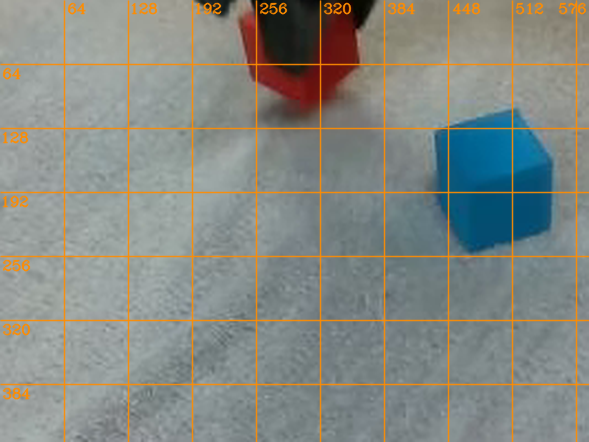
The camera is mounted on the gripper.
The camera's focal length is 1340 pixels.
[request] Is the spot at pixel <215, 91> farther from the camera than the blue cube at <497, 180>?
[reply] yes
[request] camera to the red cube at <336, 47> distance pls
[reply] 637mm
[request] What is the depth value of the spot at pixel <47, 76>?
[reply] 714mm
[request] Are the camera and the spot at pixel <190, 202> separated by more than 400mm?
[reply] yes
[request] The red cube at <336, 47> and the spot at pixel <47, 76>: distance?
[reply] 166mm
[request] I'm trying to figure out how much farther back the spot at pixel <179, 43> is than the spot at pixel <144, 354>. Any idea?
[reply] 161mm
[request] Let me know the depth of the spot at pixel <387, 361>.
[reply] 545mm
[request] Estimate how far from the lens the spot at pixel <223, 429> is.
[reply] 529mm
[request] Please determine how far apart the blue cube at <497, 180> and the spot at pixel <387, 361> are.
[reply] 90mm
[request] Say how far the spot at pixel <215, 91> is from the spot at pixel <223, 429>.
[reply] 219mm
